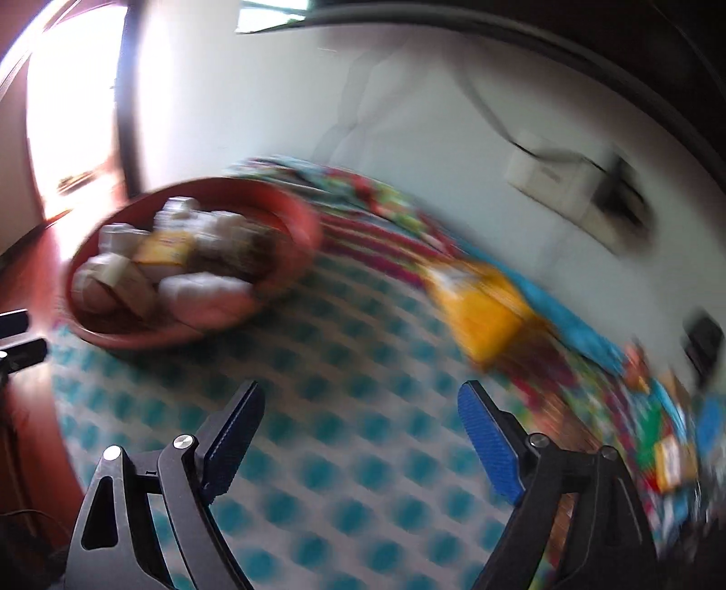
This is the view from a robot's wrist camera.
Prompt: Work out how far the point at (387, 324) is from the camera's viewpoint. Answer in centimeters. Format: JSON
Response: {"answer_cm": 25.1}

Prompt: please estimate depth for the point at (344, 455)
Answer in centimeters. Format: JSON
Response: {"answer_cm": 16.1}

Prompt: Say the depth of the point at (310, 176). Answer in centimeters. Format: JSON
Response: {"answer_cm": 42.6}

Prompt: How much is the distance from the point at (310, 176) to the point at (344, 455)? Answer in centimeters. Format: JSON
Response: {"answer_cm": 41.7}

